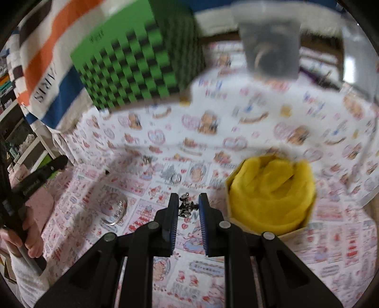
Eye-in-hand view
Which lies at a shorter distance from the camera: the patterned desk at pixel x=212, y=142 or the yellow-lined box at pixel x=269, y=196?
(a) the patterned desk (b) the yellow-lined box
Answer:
(b)
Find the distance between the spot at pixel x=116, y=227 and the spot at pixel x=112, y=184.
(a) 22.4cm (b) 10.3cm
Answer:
(b)
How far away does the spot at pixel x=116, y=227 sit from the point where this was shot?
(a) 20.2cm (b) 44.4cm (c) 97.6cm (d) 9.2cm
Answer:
(a)
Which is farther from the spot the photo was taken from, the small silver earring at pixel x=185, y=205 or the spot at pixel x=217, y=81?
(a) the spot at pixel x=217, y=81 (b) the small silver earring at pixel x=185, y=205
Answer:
(a)
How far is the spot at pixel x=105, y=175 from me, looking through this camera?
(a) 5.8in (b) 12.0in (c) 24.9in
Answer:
(b)
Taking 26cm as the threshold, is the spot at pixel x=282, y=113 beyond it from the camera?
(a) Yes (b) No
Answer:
(b)
